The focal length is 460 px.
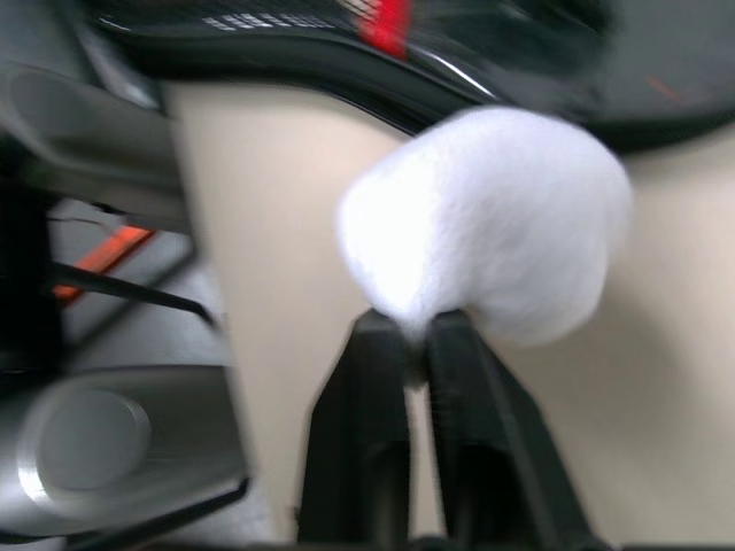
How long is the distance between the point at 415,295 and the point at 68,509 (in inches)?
11.21

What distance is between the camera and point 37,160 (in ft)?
1.03

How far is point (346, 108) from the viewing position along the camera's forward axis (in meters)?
0.18

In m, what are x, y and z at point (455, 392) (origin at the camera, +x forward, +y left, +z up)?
(0.067, -0.014, -0.017)

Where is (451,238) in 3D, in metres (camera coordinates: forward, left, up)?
(0.081, -0.016, 0.007)

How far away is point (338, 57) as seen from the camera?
0.17 meters

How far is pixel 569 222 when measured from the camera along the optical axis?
0.289 ft

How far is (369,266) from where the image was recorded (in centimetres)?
8.5

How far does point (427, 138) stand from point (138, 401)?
0.27 metres

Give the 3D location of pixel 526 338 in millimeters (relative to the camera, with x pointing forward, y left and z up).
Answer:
(96, -35, -13)

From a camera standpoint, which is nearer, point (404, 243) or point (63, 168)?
point (404, 243)

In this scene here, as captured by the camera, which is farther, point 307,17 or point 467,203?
point 307,17

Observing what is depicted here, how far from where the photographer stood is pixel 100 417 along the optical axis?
0.27 metres

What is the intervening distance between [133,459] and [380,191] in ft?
0.86

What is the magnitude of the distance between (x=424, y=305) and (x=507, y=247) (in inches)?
0.80

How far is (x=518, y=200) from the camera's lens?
0.273ft

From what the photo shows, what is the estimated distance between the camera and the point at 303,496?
60 mm

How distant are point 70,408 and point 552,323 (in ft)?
0.94

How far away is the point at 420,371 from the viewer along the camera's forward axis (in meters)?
0.08

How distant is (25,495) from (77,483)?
1.03 inches

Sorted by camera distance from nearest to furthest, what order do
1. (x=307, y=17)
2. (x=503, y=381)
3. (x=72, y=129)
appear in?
1. (x=503, y=381)
2. (x=307, y=17)
3. (x=72, y=129)

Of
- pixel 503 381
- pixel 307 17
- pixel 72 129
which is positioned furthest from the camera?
pixel 72 129
